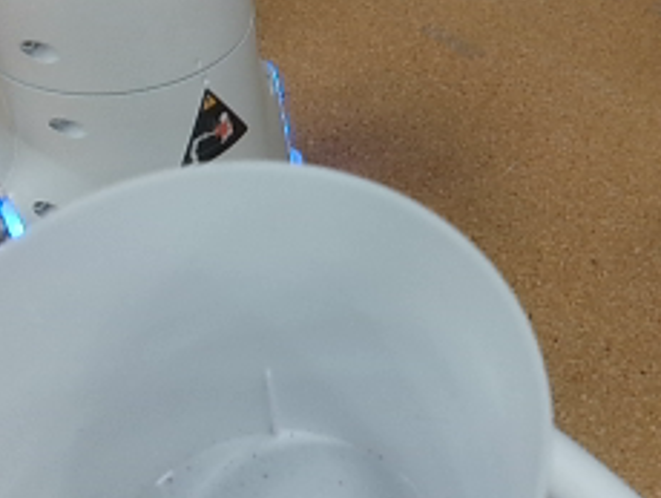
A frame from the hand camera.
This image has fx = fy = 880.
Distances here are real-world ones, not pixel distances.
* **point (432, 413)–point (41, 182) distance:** 26.2 cm.
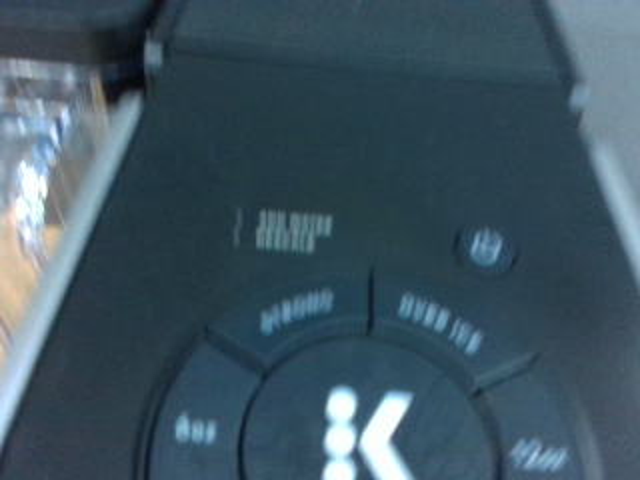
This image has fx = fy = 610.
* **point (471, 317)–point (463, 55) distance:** 9.1 cm.
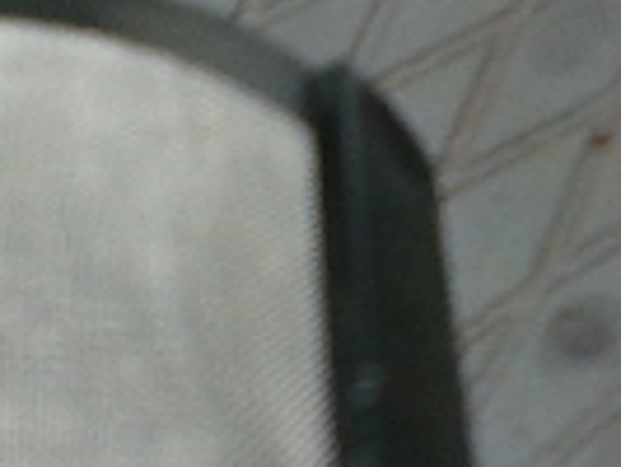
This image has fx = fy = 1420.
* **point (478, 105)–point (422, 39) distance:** 0.7 cm.
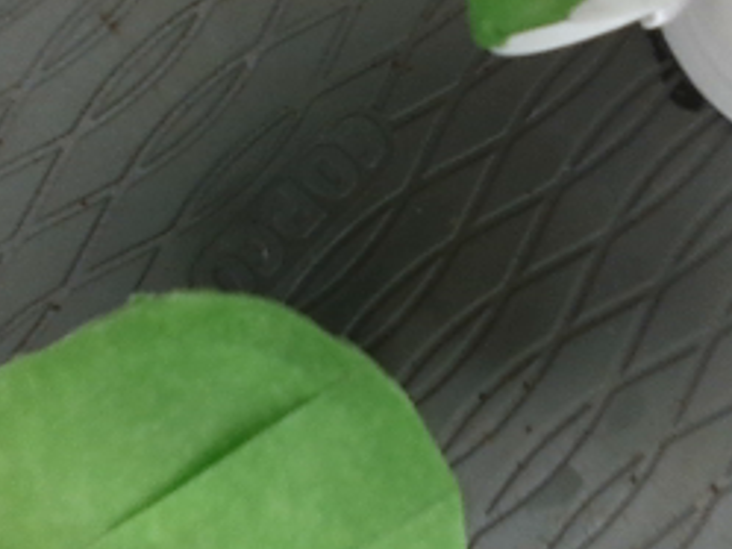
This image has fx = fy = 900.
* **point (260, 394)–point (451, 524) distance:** 2.2 cm.
